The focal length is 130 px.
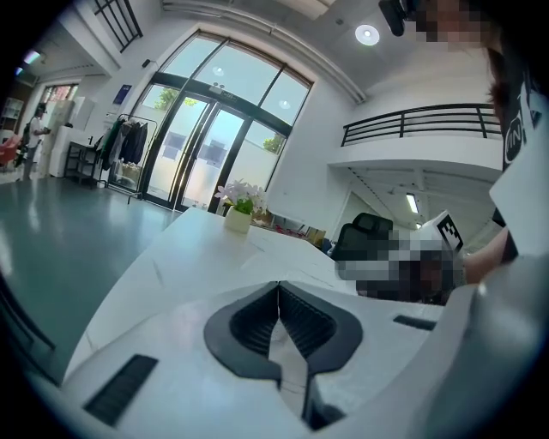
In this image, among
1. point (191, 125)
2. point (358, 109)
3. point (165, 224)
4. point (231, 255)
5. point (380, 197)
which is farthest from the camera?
point (380, 197)

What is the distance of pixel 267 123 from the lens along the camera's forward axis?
8.604 feet

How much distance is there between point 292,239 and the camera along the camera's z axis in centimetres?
74.5

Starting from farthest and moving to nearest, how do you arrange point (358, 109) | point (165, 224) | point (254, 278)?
1. point (358, 109)
2. point (165, 224)
3. point (254, 278)

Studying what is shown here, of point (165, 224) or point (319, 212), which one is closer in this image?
point (165, 224)

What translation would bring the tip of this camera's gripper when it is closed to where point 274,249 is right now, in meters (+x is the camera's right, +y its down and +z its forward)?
(-0.011, 0.064, 0.365)

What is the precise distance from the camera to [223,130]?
2.384 metres

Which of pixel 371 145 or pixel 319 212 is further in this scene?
pixel 319 212

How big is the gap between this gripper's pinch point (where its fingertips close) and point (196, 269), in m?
0.184

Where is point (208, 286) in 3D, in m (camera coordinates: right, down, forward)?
(-0.110, 0.111, 0.182)

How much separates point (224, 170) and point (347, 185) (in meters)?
3.417

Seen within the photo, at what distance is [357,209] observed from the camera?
13.420 ft

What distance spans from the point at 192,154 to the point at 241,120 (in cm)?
131.2

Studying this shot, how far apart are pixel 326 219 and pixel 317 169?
4.579ft

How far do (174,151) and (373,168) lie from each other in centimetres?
458.4

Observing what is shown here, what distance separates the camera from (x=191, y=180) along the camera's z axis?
2.414 m

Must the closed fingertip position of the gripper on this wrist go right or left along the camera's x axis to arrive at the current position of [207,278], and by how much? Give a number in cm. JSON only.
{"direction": "left", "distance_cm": 12.8}

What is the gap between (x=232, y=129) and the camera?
2435 mm

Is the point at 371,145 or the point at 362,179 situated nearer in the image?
the point at 371,145

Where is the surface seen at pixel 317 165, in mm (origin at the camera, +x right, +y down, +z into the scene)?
(1054, -1349, 3030)

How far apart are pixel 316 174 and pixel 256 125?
1865mm

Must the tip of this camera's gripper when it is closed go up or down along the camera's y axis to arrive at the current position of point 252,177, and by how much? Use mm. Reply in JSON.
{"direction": "up", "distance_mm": 987}

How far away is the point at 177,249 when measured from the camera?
0.753 feet

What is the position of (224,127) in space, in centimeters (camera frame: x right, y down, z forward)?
(-111.9, -199.4, 237.0)

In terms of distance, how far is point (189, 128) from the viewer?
2084 millimetres

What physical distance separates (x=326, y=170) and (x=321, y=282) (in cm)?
338.3

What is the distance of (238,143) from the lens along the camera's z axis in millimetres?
2550
